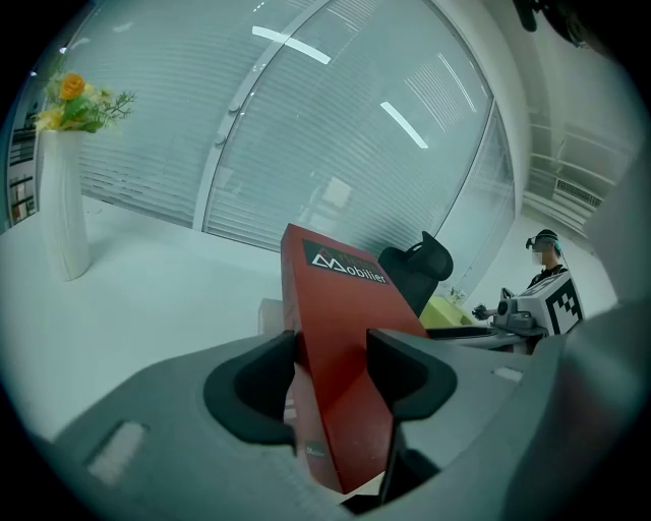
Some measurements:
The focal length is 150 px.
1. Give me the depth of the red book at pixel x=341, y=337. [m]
0.101
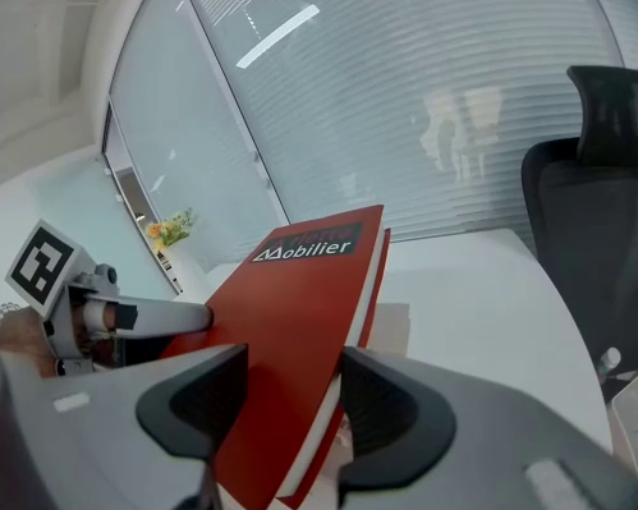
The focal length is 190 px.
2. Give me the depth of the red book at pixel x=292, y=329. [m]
0.122
